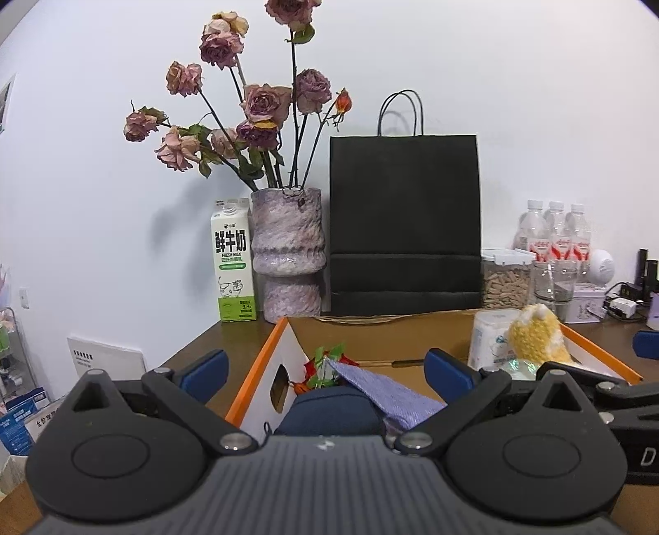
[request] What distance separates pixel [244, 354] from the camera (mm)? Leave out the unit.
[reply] 435
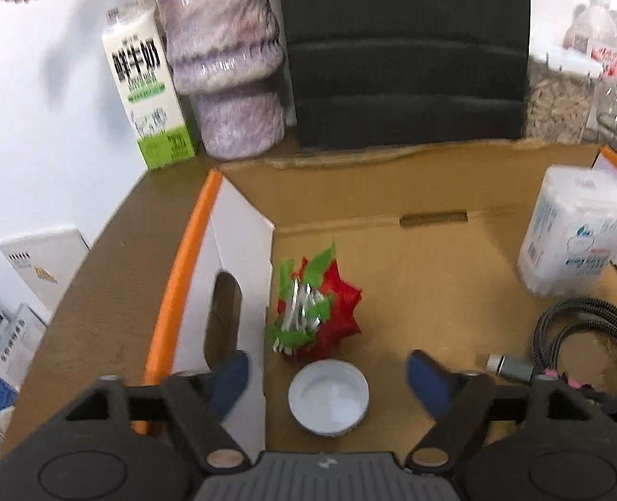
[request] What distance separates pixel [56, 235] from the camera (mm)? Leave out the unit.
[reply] 714
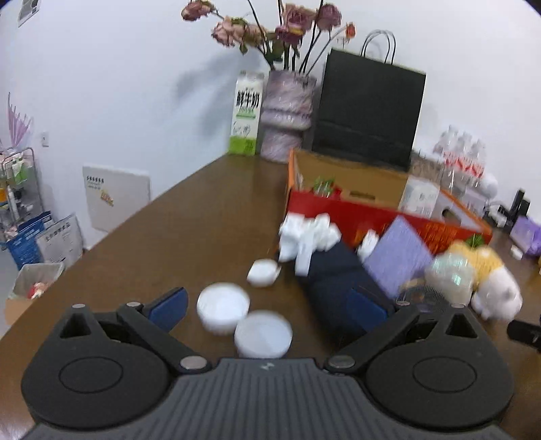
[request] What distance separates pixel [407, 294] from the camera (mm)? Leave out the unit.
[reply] 204
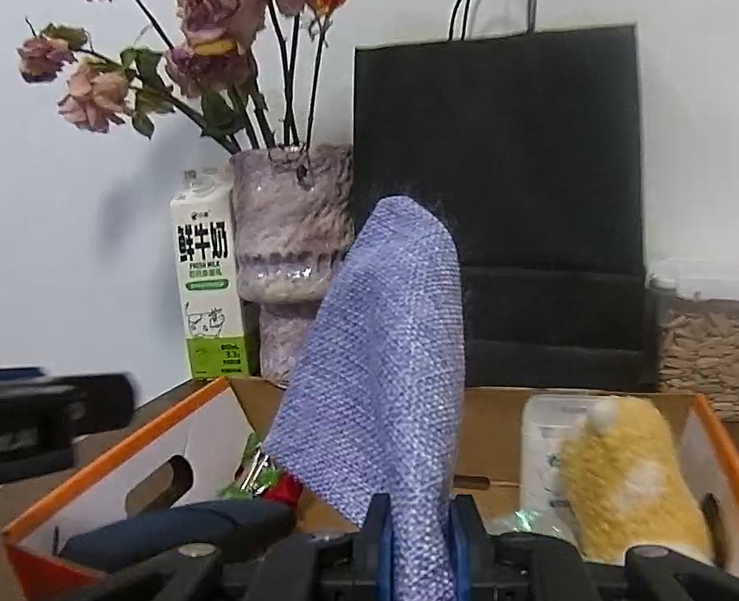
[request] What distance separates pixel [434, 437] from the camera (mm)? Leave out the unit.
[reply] 133
